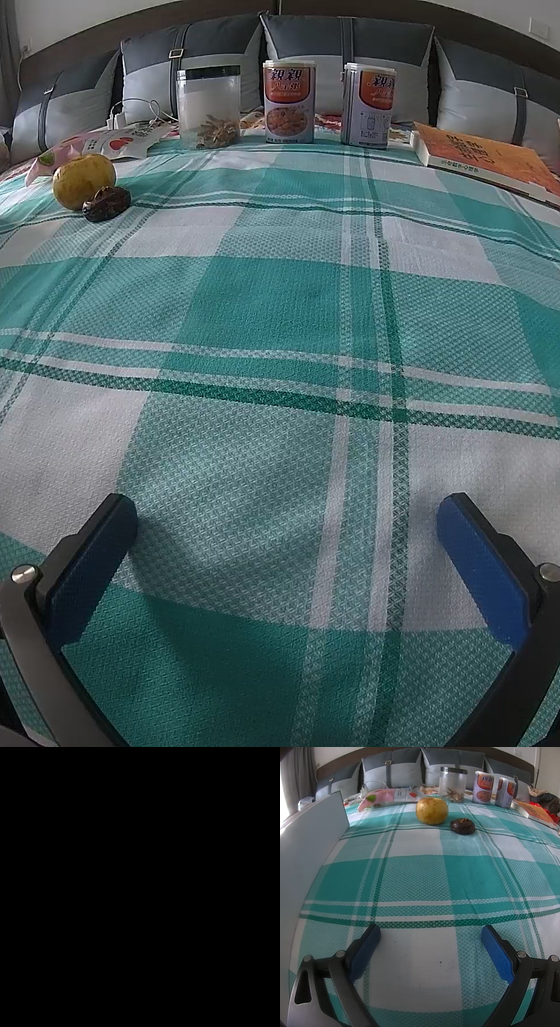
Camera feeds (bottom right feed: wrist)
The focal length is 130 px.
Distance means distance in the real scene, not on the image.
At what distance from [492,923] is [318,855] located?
26.4 centimetres

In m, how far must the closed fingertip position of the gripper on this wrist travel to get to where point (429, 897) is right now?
0.03

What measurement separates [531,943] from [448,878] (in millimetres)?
118

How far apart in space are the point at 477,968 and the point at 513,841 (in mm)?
232

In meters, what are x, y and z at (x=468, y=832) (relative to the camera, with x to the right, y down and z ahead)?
(0.081, -0.094, 0.202)

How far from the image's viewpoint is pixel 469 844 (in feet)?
0.62

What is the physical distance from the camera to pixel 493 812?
0.30 meters

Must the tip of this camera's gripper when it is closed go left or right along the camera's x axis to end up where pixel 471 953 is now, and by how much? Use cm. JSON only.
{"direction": "right", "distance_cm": 3.2}

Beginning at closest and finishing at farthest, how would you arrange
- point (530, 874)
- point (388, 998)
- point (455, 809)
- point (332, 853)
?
point (388, 998) → point (530, 874) → point (332, 853) → point (455, 809)

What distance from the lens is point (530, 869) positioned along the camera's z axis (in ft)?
0.50

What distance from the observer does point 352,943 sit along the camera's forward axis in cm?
7.8

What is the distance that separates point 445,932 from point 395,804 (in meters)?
0.38

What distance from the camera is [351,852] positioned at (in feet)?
0.63

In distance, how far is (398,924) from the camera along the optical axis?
0.386ft

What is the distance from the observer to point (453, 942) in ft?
0.34

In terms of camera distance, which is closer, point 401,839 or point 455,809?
point 401,839

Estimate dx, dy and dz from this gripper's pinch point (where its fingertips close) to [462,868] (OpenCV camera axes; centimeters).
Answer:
(4.2, -6.0, 2.7)

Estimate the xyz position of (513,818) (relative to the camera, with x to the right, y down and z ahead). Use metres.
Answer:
(0.271, -0.207, 0.285)

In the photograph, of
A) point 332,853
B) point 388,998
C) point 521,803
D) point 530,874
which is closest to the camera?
point 388,998

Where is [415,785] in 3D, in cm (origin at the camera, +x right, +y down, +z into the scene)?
(-5.8, -85.2, 89.0)

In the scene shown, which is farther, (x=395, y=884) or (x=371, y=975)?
(x=395, y=884)

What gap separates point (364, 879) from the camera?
155mm

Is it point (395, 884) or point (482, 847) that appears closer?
point (395, 884)

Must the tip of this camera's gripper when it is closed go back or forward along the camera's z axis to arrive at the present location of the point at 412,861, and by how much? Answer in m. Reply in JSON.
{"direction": "forward", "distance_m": 0.040}

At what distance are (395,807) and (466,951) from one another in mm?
373

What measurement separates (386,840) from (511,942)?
22.1 cm

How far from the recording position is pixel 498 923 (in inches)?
4.27
